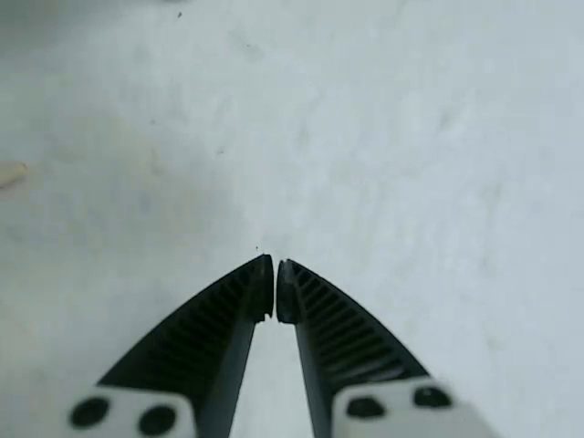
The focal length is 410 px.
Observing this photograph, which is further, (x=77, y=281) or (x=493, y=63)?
(x=493, y=63)

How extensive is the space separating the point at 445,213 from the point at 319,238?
0.200ft

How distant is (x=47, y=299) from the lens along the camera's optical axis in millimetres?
163

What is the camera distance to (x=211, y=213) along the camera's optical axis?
0.17 meters

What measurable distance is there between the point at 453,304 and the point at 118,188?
156 mm

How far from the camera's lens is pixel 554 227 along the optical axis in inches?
7.89

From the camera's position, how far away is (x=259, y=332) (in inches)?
6.91

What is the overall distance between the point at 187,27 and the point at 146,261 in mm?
100

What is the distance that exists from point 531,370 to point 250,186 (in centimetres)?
15.8

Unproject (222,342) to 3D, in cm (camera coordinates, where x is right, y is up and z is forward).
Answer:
(-1.8, -2.9, 9.6)

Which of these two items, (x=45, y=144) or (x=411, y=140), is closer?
(x=45, y=144)

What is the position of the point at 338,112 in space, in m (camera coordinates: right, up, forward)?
(0.018, 0.048, 0.185)

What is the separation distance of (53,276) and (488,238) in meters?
0.19

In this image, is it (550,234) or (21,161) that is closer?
(21,161)

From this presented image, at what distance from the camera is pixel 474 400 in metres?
0.19

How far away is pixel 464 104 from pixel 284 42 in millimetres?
89

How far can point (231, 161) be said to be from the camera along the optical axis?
0.579 feet

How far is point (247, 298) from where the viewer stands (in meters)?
0.12

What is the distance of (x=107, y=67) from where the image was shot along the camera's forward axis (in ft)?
0.56

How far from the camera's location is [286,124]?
0.595 feet

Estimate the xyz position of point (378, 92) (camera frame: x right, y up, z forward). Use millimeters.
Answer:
(36, 58, 189)
